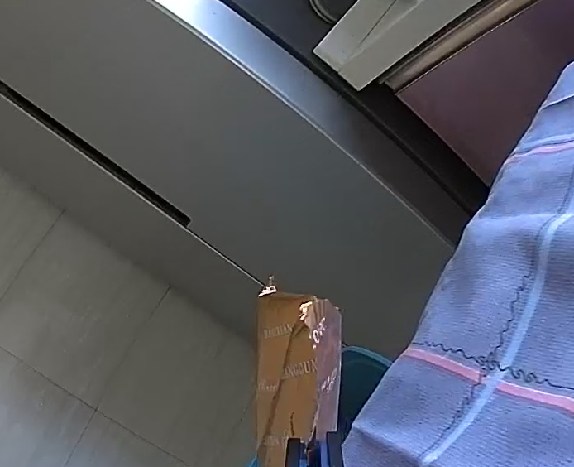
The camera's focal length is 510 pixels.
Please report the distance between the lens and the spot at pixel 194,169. The depth of the spot at pixel 194,169 is 77.4 cm.
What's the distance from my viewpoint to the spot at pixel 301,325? The spot at pixel 301,325 has a depth from the camera of 14.2 cm.
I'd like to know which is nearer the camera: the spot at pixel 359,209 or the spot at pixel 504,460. For the spot at pixel 359,209 versus the spot at pixel 504,460, closer to the camera is the spot at pixel 504,460.
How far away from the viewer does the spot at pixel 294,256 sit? The depth of the spot at pixel 294,256 is 84.1 cm.
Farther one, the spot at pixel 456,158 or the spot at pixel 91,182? Of the spot at pixel 456,158 and the spot at pixel 91,182, the one with the larger depth is the spot at pixel 91,182.
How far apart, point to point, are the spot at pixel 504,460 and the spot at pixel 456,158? The vector from the spot at pixel 504,460 to the spot at pixel 456,158 has a length of 55.4 cm.
